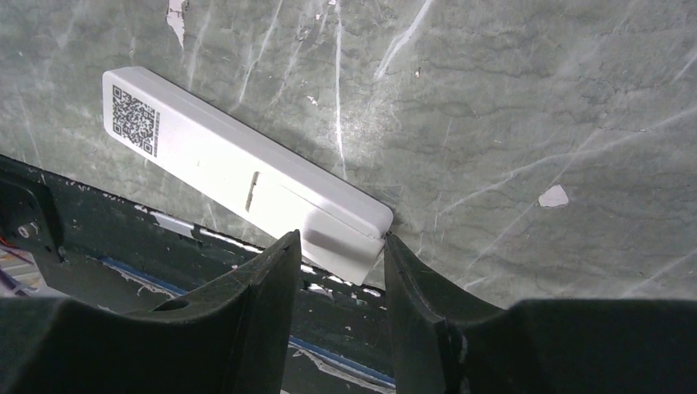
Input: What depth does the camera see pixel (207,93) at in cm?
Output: roughly 17.2 cm
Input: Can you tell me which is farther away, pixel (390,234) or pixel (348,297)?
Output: pixel (348,297)
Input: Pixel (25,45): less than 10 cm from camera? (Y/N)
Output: N
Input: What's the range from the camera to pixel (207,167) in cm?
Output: roughly 16.2 cm
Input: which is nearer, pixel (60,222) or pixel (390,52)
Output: pixel (390,52)
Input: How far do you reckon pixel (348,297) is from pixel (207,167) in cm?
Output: roughly 9.9 cm
